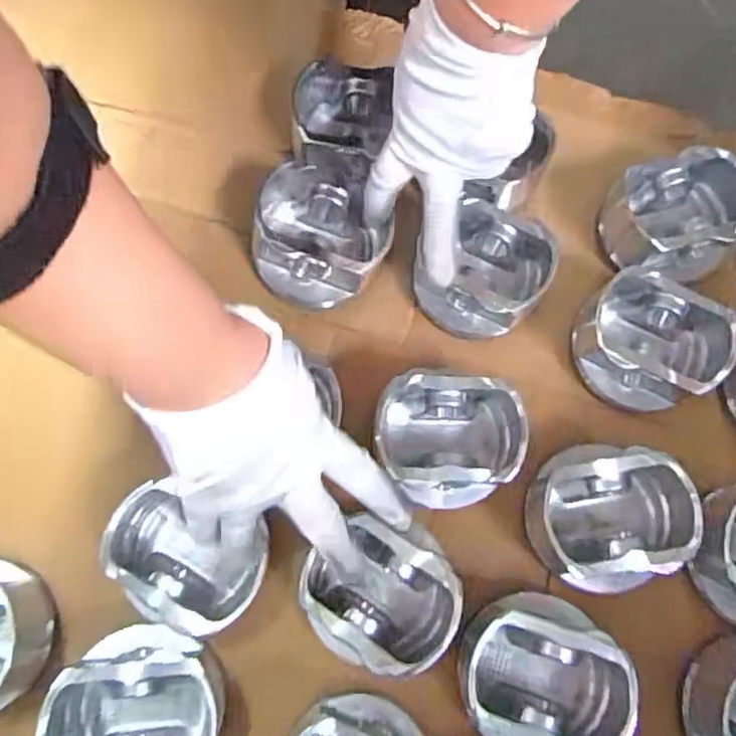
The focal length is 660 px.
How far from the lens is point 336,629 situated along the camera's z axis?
1.270 ft

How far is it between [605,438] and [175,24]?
1.626ft

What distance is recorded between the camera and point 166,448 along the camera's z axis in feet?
1.061

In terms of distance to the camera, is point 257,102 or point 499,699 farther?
point 257,102

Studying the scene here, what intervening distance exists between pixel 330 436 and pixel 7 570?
0.246 m

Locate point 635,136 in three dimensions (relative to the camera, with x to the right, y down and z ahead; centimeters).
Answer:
(23.1, -20.0, 56.6)

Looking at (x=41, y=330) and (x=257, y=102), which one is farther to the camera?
(x=257, y=102)

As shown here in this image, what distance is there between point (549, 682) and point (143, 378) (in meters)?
0.319

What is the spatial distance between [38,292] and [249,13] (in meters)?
0.442

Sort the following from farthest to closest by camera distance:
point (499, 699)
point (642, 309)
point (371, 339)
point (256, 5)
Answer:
point (256, 5) → point (371, 339) → point (642, 309) → point (499, 699)

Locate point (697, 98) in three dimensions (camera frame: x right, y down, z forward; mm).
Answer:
(275, -226, 550)

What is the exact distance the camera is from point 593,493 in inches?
16.66

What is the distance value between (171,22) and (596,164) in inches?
15.38

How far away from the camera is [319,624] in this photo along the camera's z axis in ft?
1.285

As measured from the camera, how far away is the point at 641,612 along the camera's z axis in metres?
0.483

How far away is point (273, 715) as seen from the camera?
438mm

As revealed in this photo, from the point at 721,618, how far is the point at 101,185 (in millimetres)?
458

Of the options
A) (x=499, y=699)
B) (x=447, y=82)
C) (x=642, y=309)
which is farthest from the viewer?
(x=642, y=309)

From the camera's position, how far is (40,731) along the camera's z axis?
1.189 feet

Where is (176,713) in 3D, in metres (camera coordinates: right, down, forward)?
(-0.120, 0.217, 0.413)

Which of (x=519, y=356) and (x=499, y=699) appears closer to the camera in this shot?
(x=499, y=699)

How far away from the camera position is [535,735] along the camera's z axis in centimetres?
37.6

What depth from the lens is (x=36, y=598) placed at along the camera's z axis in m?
0.424
